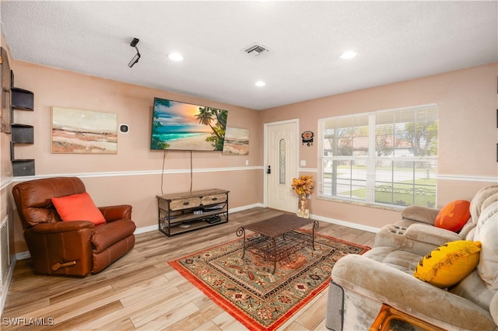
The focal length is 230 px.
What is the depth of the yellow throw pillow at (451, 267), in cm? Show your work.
Edges: (423, 281), (480, 242)
True size ≈ 37.4 cm
Size in pixels = √((480 − 423)² + (281 − 242)²) = 69 px
Depth = focal length × true size / size in pixels = 230 × 37.4 / 69 = 124.7 cm
